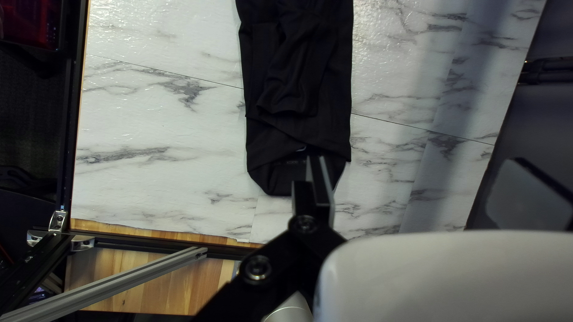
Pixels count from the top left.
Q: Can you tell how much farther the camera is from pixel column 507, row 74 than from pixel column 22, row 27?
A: ~16.2 centimeters.
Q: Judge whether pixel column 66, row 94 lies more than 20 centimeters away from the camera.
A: Yes.
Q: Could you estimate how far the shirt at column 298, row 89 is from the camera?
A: ~50.5 centimeters.
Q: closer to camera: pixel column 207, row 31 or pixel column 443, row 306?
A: Pixel column 443, row 306.
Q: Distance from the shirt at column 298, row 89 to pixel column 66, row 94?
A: ~36.2 centimeters.
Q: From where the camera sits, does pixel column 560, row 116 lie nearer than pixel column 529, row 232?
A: No.
